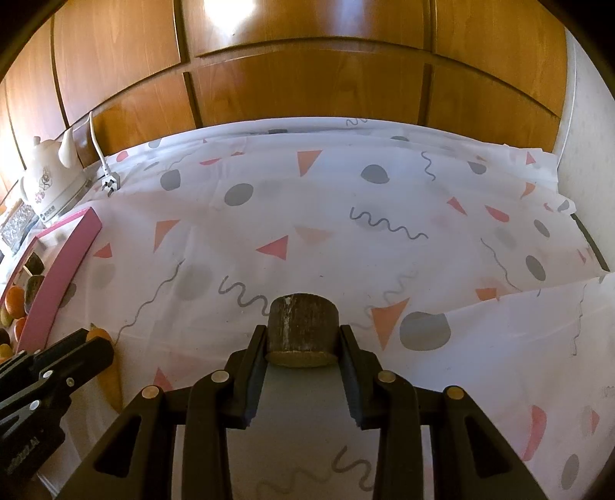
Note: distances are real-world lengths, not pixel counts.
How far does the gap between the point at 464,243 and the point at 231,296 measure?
18.8 cm

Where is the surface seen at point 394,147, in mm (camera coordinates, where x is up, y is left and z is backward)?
(131, -101, -220)

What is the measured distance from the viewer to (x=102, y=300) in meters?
0.14

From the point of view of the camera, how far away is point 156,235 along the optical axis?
189mm

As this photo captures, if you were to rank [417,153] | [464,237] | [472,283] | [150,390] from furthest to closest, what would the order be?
[417,153]
[464,237]
[472,283]
[150,390]

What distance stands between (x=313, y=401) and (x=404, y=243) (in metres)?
0.13

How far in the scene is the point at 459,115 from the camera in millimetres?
278

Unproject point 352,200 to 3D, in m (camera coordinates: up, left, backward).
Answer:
(0.061, -0.045, -0.205)

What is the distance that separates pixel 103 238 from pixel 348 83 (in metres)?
0.39

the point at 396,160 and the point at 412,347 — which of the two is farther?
the point at 396,160

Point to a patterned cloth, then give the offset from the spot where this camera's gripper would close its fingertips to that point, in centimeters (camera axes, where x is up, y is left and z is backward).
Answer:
(346, 231), offset (6.5, -3.3, -5.0)

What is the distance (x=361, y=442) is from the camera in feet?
0.28

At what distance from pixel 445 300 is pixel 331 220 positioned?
0.11 m

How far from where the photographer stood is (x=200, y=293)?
0.480 feet

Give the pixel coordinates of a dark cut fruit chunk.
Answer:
(304, 323)

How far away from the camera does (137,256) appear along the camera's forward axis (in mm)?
172

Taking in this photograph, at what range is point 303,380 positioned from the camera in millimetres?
109

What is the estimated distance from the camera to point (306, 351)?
0.09 meters

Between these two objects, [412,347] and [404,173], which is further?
[404,173]
